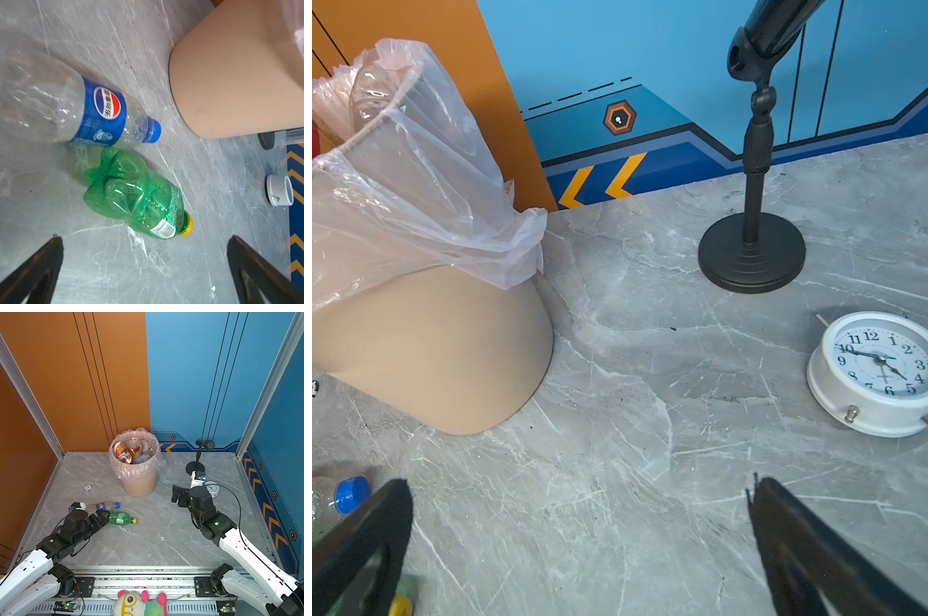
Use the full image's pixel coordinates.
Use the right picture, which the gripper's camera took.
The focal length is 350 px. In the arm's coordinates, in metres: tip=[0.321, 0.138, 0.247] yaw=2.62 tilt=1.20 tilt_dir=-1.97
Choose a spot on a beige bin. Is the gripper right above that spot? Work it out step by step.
Beige bin: pixel (418, 341)
Spot straight below the gripper: (672, 572)
Gap right in the image ≈ -0.148 m
Gap up in the image ≈ 0.126 m
Image right, in the arm's axes = (cos(yaw), sin(yaw)) = (cos(2.62), sin(2.62)) = (-0.867, 0.498)
Image up, in the arm's axes = (-sin(yaw), cos(yaw)) = (-0.498, -0.867)
Move = gap right · image right + gap up · image up = -0.148 · (-0.867, 0.498) + 0.126 · (-0.498, -0.867) = (0.066, -0.183) m
New position = tip + move = (0.321, 0.138) + (0.066, -0.183) = (0.387, -0.045) m
Distance to move = √(0.066² + (-0.183)²) = 0.195 m
Lined up (within 0.02 m)? 0.195 ≥ 0.02, so no
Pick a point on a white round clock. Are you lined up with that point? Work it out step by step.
White round clock: pixel (880, 374)
Spot straight below the gripper: (672, 572)
Gap right in the image ≈ 0.183 m
Gap up in the image ≈ 0.107 m
Image right, in the arm's axes = (cos(yaw), sin(yaw)) = (cos(2.62), sin(2.62)) = (-0.867, 0.498)
Image up, in the arm's axes = (-sin(yaw), cos(yaw)) = (-0.498, -0.867)
Move = gap right · image right + gap up · image up = 0.183 · (-0.867, 0.498) + 0.107 · (-0.498, -0.867) = (-0.212, -0.002) m
New position = tip + move = (0.321, 0.138) + (-0.212, -0.002) = (0.109, 0.136) m
Distance to move = √((-0.212)² + (-0.002)²) = 0.212 m
Lined up (within 0.02 m)? 0.212 ≥ 0.02, so no
